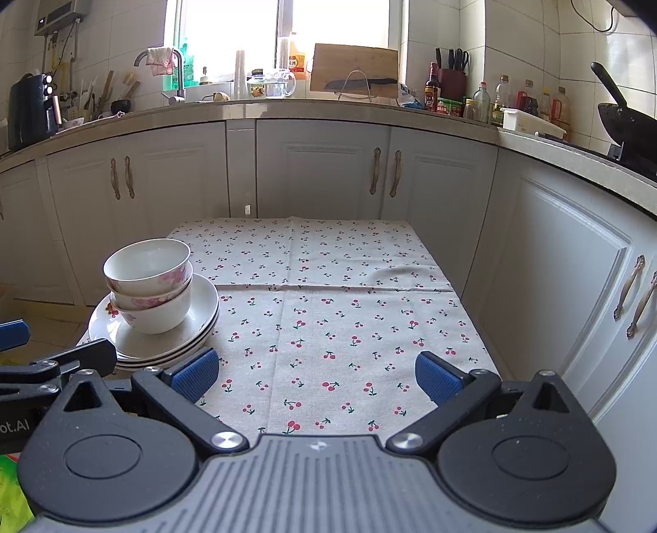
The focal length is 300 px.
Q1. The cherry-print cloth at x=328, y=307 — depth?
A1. The range from the camera to the cherry-print cloth at x=328, y=307 is 43.5 centimetres.

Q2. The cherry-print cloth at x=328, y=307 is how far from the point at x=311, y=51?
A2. As the crow flies, the point at x=311, y=51 to the cherry-print cloth at x=328, y=307 is 122.3 centimetres.

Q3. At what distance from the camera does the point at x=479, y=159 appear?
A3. Measured from the camera, the point at x=479, y=159 is 82.7 centimetres away.

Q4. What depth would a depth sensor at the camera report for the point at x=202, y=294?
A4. From the viewpoint of this photo, the point at x=202, y=294 is 39.5 centimetres away.

